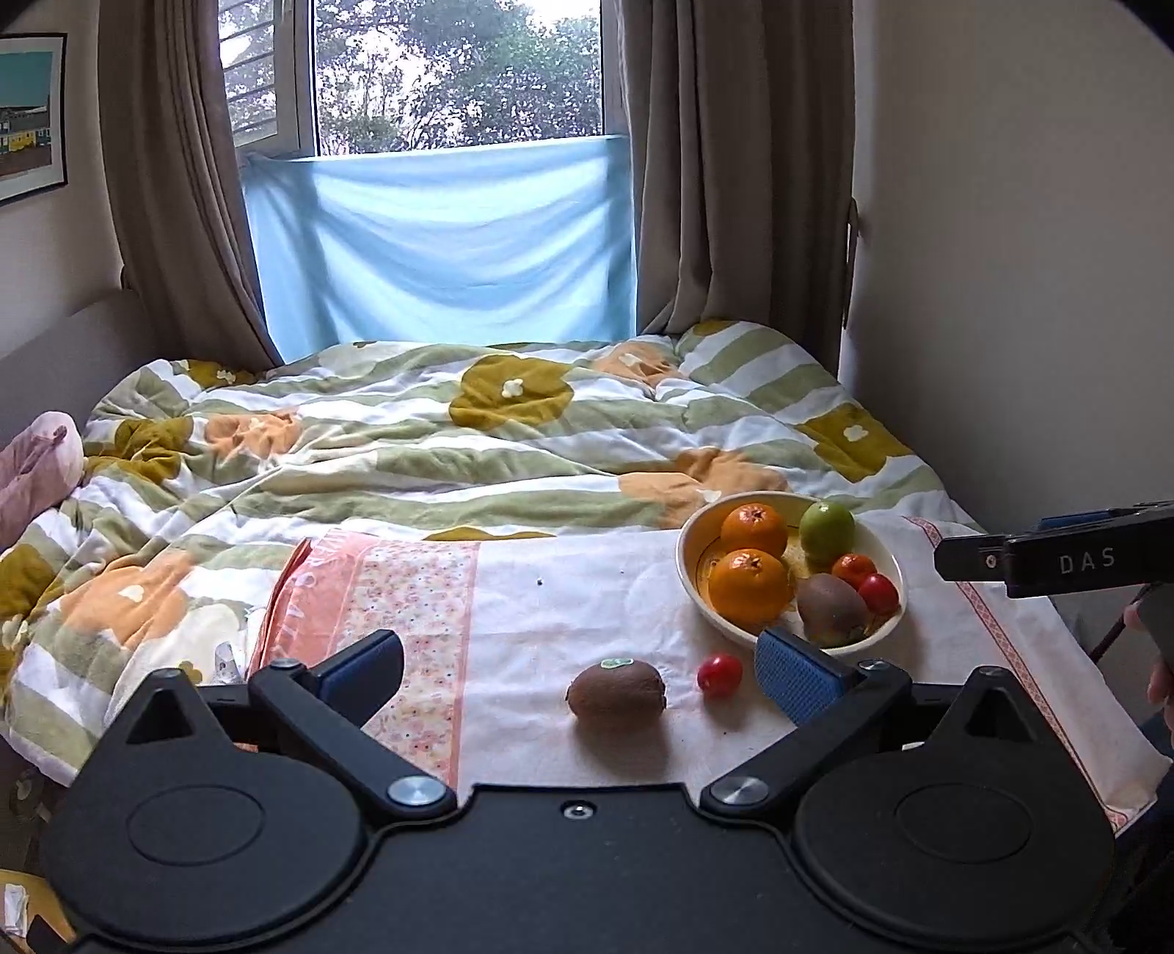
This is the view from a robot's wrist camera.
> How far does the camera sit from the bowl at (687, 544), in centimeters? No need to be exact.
Estimated at 46 centimeters.
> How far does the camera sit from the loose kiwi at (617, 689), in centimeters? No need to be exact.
Estimated at 33 centimeters.
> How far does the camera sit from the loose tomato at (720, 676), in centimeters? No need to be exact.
Estimated at 35 centimeters.
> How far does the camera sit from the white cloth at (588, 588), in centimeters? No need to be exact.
Estimated at 46 centimeters.
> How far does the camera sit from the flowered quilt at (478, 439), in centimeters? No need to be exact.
Estimated at 100 centimeters.
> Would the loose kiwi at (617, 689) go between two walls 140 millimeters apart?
Yep
